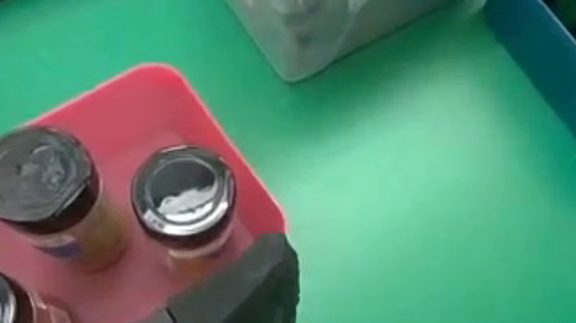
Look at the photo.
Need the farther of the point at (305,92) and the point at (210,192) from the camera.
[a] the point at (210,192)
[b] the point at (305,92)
b
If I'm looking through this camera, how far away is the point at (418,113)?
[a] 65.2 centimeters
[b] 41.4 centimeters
b
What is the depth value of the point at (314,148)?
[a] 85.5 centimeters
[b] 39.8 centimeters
b
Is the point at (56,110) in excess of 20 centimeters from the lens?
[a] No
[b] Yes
b
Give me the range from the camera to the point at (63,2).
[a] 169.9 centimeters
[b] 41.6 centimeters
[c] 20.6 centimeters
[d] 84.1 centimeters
b
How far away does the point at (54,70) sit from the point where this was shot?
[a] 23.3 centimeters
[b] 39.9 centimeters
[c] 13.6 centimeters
b
